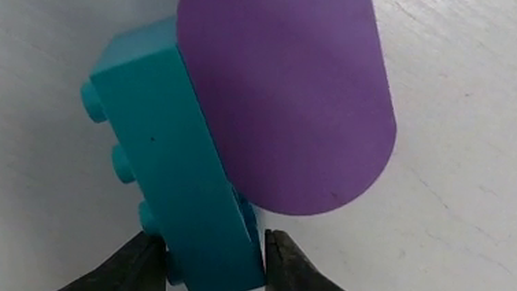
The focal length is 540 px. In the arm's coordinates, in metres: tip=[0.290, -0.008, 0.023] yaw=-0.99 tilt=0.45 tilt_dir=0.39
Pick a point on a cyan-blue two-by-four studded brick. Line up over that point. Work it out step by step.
Cyan-blue two-by-four studded brick: pixel (139, 87)
Going straight down, the gripper lands at: (214, 241)
Gap right in the image ≈ -0.016 m
Gap up in the image ≈ 0.049 m
Image right, in the arm's axes = (cos(yaw), sin(yaw)) = (cos(-0.99), sin(-0.99)) = (0.549, -0.836)
Image up, in the arm's axes = (-sin(yaw), cos(yaw)) = (0.836, 0.549)
Move = gap right × image right + gap up × image up = -0.016 × (0.549, -0.836) + 0.049 × (0.836, 0.549) = (0.032, 0.040) m
Target = tip + move = (0.290, -0.008) + (0.032, 0.040) = (0.322, 0.032) m
Length of the move = √(0.032² + 0.040²) = 0.051 m
Lined up to begin with (within 0.02 m)? 0.051 ≥ 0.02, so no
